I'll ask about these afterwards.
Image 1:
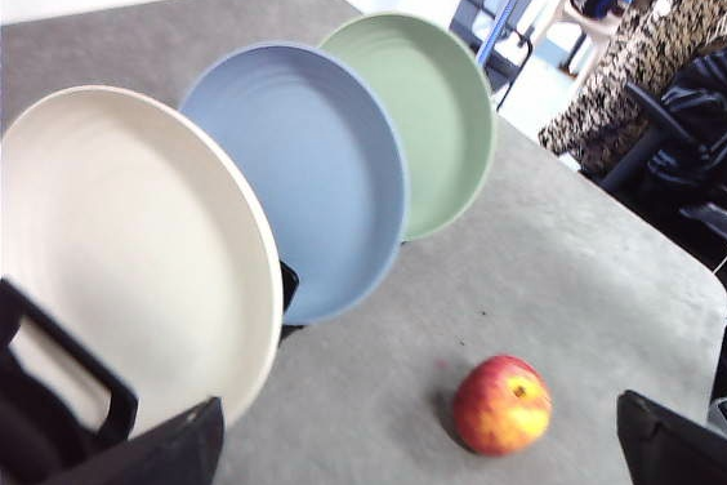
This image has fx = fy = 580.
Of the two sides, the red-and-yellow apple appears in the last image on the right.
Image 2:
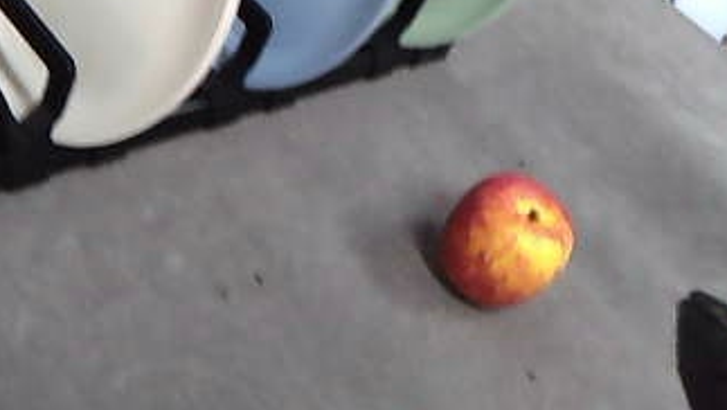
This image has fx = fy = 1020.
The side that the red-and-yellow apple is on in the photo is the right.
